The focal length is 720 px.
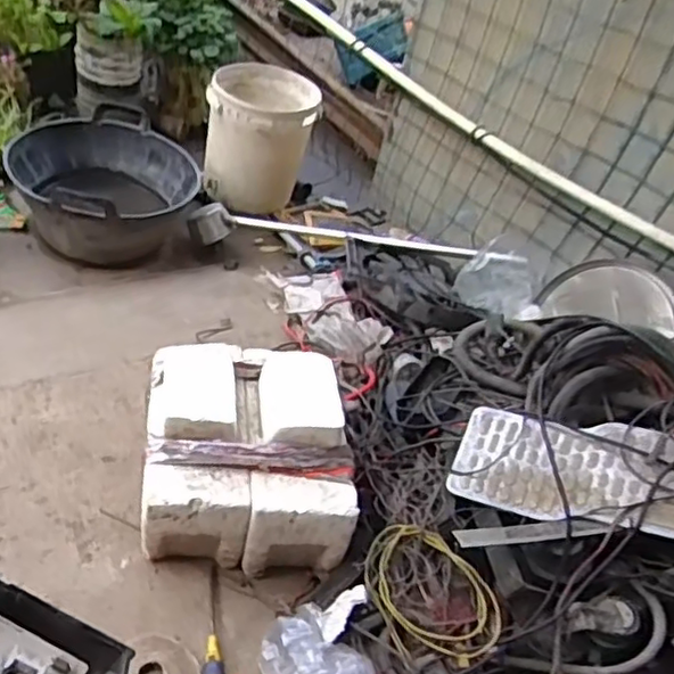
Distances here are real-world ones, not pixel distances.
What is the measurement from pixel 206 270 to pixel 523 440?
76.4 centimetres

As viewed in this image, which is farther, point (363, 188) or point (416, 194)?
point (363, 188)

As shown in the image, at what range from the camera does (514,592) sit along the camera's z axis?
79.1cm

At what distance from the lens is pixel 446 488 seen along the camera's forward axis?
0.877 meters

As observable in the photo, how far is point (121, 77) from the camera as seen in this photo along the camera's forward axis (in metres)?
1.641

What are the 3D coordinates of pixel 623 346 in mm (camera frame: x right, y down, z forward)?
(312, 19, 883)

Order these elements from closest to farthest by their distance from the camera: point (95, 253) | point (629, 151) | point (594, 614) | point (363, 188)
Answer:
point (594, 614) → point (629, 151) → point (95, 253) → point (363, 188)

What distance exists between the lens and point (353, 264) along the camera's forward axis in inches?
50.66

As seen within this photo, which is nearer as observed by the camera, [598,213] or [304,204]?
[598,213]

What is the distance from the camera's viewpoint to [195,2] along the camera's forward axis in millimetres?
1688

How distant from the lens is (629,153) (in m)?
1.133

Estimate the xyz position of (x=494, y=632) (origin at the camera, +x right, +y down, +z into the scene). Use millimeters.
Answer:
(172, 326, 793)

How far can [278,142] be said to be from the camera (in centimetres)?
155.8

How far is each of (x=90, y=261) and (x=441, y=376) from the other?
70.5 cm

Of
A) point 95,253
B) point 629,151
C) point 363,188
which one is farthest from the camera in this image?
point 363,188

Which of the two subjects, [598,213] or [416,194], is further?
[416,194]

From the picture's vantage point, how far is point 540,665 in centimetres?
76.8

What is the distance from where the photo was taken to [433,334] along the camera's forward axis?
1.238 m

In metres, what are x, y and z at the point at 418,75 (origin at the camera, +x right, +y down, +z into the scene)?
(0.133, -0.458, 1.444)

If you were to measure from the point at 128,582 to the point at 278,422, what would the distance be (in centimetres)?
27.0

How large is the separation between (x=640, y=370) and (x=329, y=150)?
0.996m

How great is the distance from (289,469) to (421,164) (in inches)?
31.80

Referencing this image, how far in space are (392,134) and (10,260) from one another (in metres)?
0.776
